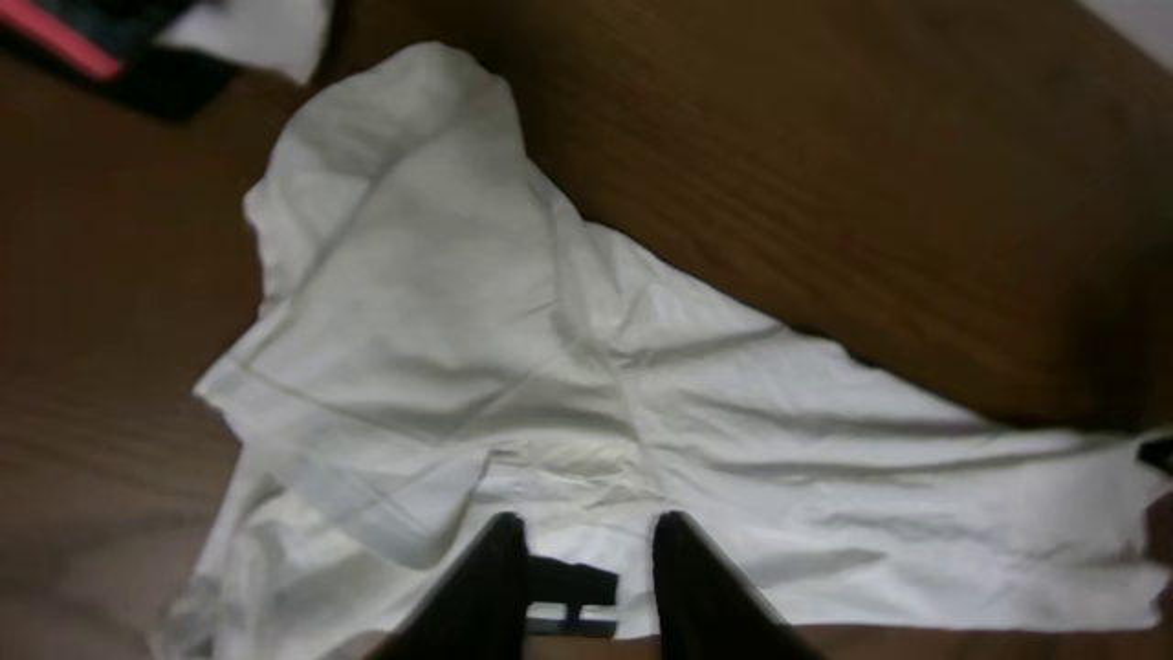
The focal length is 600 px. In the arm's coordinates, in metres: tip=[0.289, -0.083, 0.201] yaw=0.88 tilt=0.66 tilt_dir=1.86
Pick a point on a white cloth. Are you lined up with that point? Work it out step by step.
White cloth: pixel (482, 367)
Going straight down, the gripper lands at: (423, 435)
Offset right in the picture ≈ 0.026 m
Offset up in the picture ≈ 0.031 m
Picture right, in the arm's axes = (cos(yaw), sin(yaw)) = (cos(0.88), sin(0.88)) = (0.637, 0.771)
Picture up, in the arm's axes = (-sin(yaw), cos(yaw)) = (-0.771, 0.637)
Move = offset right * picture right + offset up * picture up = 0.026 * (0.637, 0.771) + 0.031 * (-0.771, 0.637) = (-0.007, 0.040) m
Target = tip + move = (0.289, -0.083) + (-0.007, 0.040) = (0.282, -0.043) m
Distance to move = sqrt((-0.007)^2 + 0.040^2) = 0.041 m
Lined up (within 0.02 m)? 0.041 >= 0.02, so no
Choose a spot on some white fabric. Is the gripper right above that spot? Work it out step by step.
White fabric: pixel (259, 33)
Going straight down, the gripper lands at: (423, 435)
Offset right in the picture ≈ -0.073 m
Offset up in the picture ≈ 0.161 m
Picture right, in the arm's axes = (cos(yaw), sin(yaw)) = (cos(0.88), sin(0.88)) = (0.637, 0.771)
Picture up, in the arm's axes = (-sin(yaw), cos(yaw)) = (-0.771, 0.637)
Move = offset right * picture right + offset up * picture up = -0.073 * (0.637, 0.771) + 0.161 * (-0.771, 0.637) = (-0.171, 0.046) m
Target = tip + move = (0.289, -0.083) + (-0.171, 0.046) = (0.118, -0.037) m
Distance to move = sqrt((-0.171)^2 + 0.046^2) = 0.177 m
Lined up (within 0.02 m)? 0.177 >= 0.02, so no
